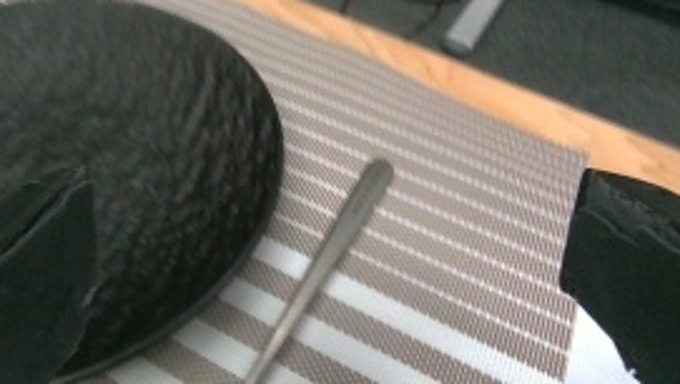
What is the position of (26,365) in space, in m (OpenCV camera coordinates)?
(-0.041, 0.023, 0.067)

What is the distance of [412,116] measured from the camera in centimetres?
29.5

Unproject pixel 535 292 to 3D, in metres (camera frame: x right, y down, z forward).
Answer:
(0.080, 0.041, 0.239)

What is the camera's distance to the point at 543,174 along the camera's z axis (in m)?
0.288

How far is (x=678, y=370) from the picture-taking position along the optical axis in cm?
7.8

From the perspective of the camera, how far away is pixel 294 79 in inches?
11.54

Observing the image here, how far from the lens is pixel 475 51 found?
1336mm

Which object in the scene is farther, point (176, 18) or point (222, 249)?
point (176, 18)

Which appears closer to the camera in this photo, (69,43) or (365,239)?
(365,239)

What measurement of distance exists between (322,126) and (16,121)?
0.479 feet

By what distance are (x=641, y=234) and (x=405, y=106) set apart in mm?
225

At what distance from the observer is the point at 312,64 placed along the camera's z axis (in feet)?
1.005

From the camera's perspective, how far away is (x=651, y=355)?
0.083 m

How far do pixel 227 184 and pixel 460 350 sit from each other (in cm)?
11.2

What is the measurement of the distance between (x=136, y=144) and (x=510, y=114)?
8.44 inches

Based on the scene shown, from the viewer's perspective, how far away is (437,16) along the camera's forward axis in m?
1.413

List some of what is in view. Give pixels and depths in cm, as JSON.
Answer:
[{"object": "placemat", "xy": [445, 279], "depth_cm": 23.5}, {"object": "fork", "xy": [322, 262], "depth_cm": 22.6}]

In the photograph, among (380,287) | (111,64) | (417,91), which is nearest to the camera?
(380,287)
